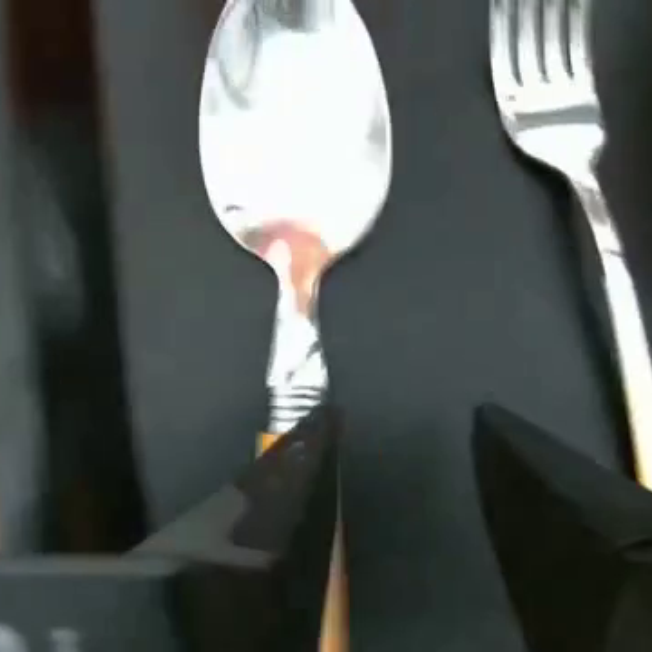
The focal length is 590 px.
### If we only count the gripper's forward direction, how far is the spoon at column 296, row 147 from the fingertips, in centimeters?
4.3 centimeters

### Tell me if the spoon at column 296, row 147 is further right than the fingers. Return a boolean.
false

